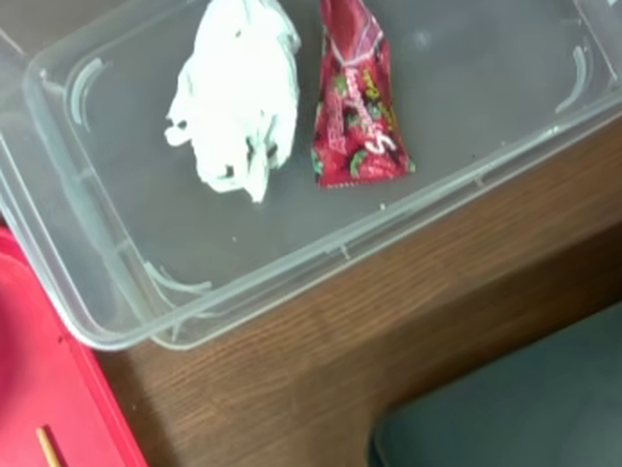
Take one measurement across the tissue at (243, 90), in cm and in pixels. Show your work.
True size ≈ 6.4 cm
Opposite edges: (181, 72), (298, 107)
Size in the image = √((298 - 181)² + (107 - 72)²) = 122 px
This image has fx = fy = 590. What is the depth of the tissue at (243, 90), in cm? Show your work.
Depth = focal length · true size / size in the image = 590 · 6.4 / 122 = 31.0 cm
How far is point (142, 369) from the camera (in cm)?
32.5
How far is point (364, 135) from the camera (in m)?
0.311
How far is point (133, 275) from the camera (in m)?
0.323
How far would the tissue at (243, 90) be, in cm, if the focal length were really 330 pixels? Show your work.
Depth = focal length · true size / size in the image = 330 · 6.4 / 122 = 17.3 cm
